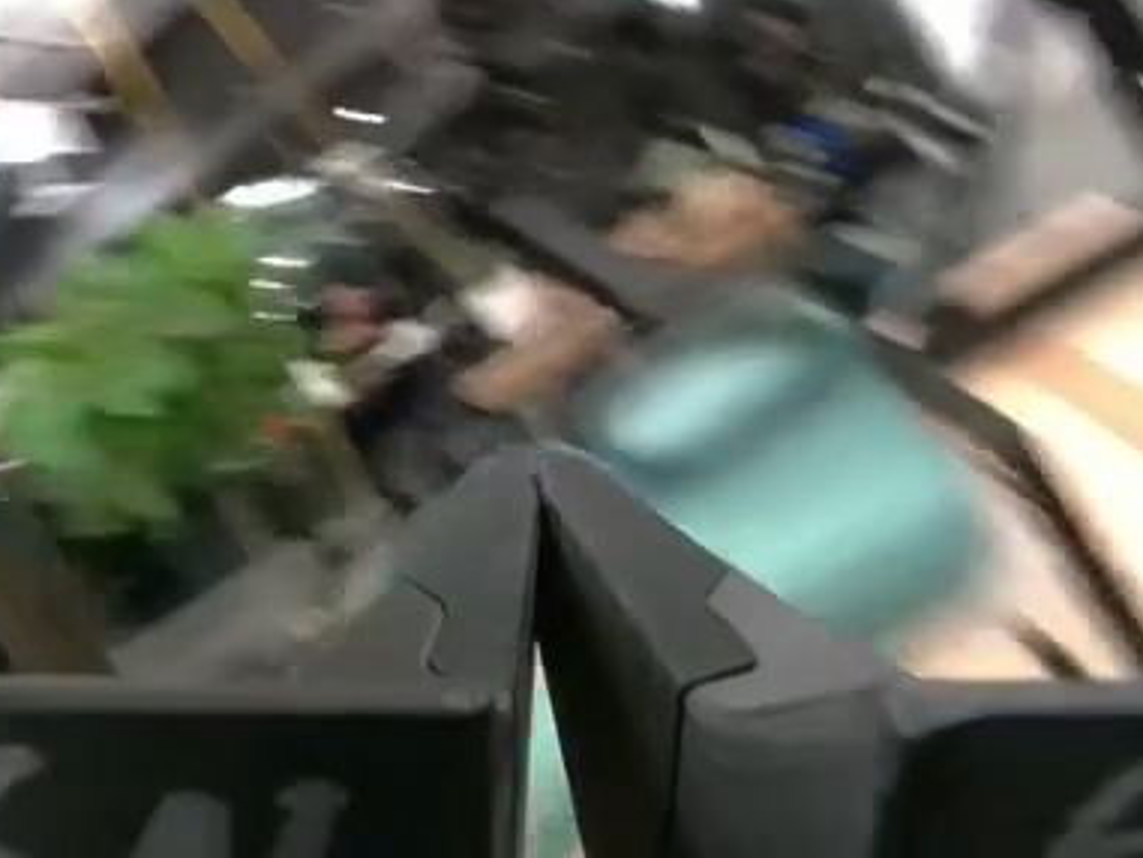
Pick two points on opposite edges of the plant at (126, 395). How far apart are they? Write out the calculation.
True span: about 16.2 cm
Edges: (32, 463), (254, 304)
Span in the image = sqrt((254 - 32)^2 + (463 - 304)^2) = 273 px
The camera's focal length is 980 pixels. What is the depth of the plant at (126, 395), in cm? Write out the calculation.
Distance = focal length * true span / span in the image = 980 * 16.2 / 273 = 58.2 cm
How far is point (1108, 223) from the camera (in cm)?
77.2
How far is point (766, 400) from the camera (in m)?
0.381
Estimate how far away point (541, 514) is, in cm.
8.8
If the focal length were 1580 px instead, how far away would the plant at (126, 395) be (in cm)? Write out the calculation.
Distance = focal length * true span / span in the image = 1580 * 16.2 / 273 = 93.8 cm
